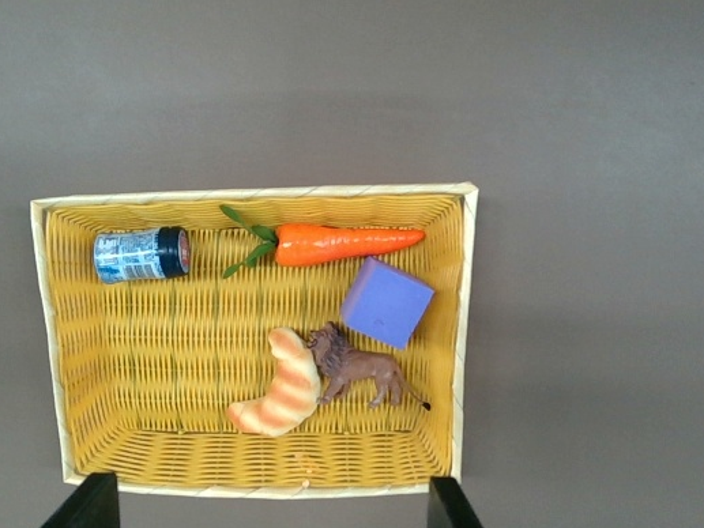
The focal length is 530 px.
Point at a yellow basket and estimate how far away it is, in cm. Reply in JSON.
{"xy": [151, 355], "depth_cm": 54.8}
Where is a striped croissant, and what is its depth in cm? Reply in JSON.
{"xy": [273, 415], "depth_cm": 51.9}
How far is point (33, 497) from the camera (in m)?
0.585
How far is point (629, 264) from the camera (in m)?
0.518
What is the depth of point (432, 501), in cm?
14.0
